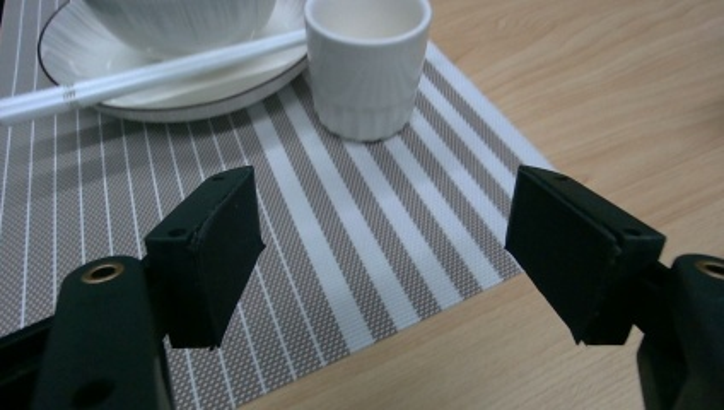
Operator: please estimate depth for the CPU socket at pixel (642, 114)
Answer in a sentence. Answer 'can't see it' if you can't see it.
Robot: can't see it
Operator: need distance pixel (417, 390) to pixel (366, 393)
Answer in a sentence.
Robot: A string stretched from pixel (417, 390) to pixel (366, 393) would measure 2.1 centimeters.
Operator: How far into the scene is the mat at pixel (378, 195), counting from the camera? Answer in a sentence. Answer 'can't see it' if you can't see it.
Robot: The depth of the mat at pixel (378, 195) is 20.3 centimeters.
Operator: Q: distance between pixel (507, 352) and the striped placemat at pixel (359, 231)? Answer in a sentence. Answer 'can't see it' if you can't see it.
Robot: A string stretched from pixel (507, 352) to the striped placemat at pixel (359, 231) would measure 8.7 centimeters.
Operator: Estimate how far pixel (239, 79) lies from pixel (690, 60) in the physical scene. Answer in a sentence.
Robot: distance from pixel (690, 60) to pixel (239, 79) is roughly 33.3 centimeters
